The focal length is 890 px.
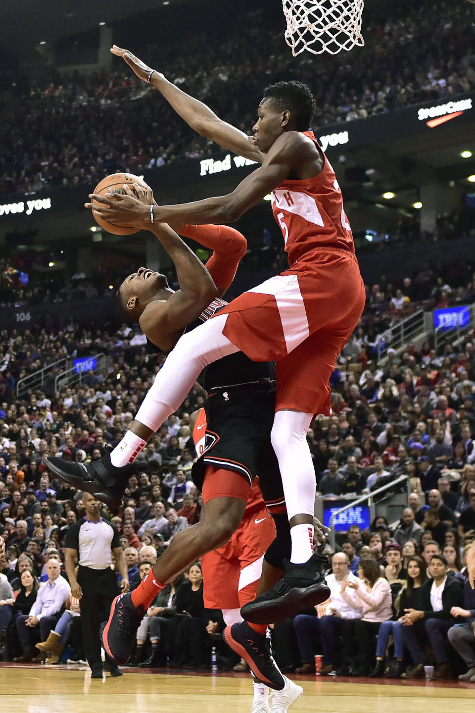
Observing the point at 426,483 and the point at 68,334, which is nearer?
the point at 426,483

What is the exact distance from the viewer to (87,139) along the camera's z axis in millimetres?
29578

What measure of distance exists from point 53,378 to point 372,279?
929 centimetres

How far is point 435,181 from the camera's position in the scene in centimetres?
2600

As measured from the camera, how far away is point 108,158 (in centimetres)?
2852

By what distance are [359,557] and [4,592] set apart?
4997mm

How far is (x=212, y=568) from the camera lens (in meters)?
5.61

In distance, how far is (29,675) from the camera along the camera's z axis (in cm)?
920

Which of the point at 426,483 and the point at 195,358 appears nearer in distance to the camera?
the point at 195,358

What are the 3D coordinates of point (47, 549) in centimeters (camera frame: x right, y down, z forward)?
(-266, 270, 1243)

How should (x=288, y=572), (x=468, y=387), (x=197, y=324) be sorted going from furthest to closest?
(x=468, y=387), (x=197, y=324), (x=288, y=572)

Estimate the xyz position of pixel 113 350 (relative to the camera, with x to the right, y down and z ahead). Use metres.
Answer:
(-3.49, -0.17, 25.08)

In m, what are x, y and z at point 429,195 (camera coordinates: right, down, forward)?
(5.61, -4.70, 26.03)

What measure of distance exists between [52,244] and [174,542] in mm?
28832

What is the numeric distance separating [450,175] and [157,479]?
1546 centimetres

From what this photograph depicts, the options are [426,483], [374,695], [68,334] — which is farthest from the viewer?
[68,334]

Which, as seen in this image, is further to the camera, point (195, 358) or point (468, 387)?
point (468, 387)

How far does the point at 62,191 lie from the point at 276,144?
24.5 meters

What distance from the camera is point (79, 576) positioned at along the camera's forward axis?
30.5ft

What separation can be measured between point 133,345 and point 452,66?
11.1 m

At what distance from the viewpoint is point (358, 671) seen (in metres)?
9.04

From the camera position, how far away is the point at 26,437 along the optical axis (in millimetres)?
19719

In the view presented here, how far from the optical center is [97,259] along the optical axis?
32.0 meters
